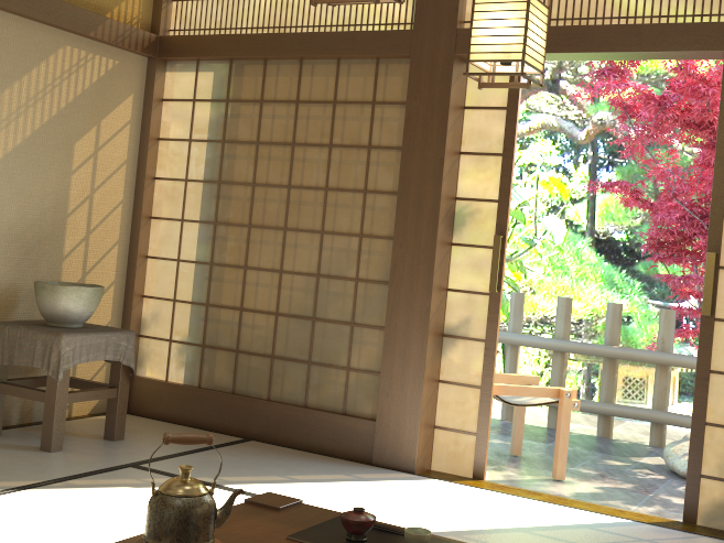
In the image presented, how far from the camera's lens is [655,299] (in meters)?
10.7

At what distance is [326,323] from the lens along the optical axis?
18.3ft

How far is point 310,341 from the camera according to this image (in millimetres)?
5619

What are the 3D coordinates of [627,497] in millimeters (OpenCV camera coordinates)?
(1503, 1276, 5534)

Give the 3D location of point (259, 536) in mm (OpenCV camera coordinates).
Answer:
(-278, 720, 2693)

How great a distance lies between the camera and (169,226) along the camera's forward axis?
6146 mm

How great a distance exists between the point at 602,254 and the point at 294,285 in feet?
19.8

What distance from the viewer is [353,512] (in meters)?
2.72

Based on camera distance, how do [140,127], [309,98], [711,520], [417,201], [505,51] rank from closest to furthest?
1. [505,51]
2. [711,520]
3. [417,201]
4. [309,98]
5. [140,127]

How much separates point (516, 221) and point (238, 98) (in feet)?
18.9

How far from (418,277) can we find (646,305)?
624cm

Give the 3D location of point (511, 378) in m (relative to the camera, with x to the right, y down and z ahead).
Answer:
(0.97, 0.69, 6.32)

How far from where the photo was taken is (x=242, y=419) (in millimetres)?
5770

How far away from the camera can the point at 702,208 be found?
25.0 ft

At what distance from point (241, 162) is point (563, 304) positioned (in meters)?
3.04

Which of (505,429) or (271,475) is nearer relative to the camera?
(271,475)

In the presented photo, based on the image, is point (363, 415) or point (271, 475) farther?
point (363, 415)

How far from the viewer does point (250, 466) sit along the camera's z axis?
4994 millimetres

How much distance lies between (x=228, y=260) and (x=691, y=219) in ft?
12.5

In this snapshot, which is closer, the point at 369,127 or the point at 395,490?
the point at 395,490

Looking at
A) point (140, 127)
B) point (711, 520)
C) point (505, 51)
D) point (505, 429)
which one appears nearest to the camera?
point (505, 51)

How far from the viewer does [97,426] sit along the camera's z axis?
18.5ft

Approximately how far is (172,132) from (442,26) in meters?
1.95
